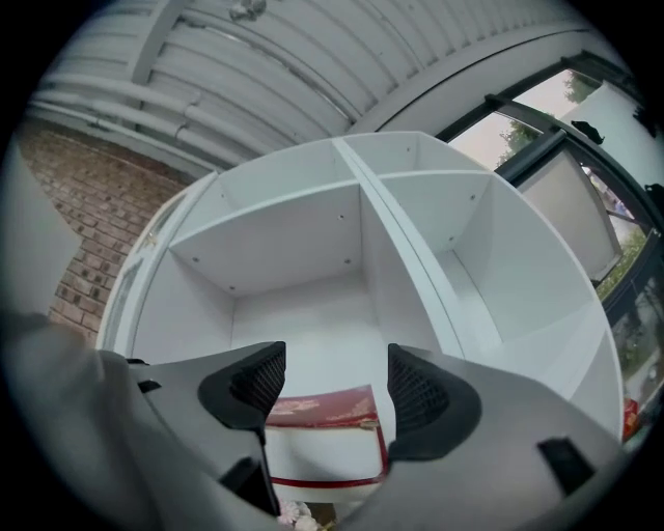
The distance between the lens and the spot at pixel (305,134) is 1.13 m.
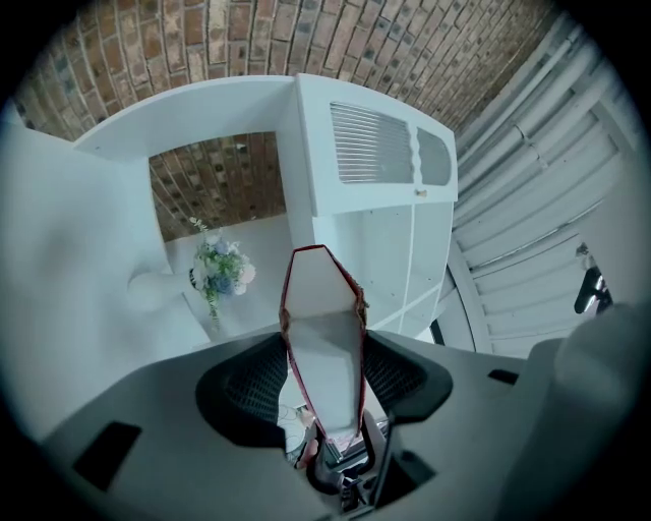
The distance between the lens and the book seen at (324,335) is 0.08 m.
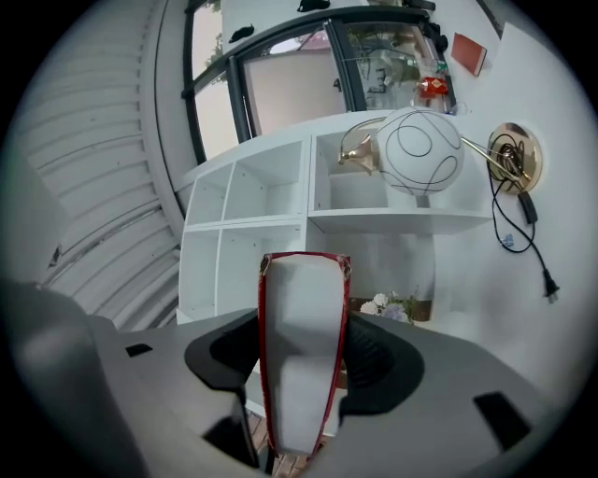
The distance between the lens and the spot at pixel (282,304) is 0.08 m.
